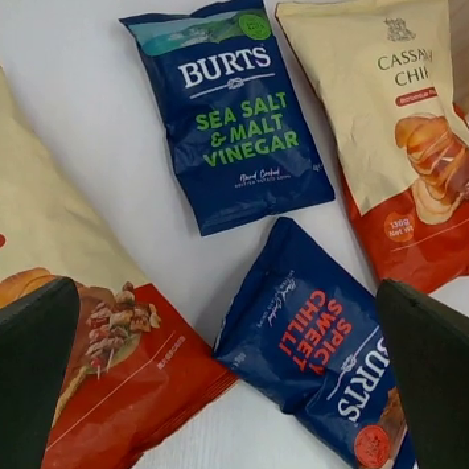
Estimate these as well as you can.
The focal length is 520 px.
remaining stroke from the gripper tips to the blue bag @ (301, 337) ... 10.7 centimeters
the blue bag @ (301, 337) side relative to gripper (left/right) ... Right
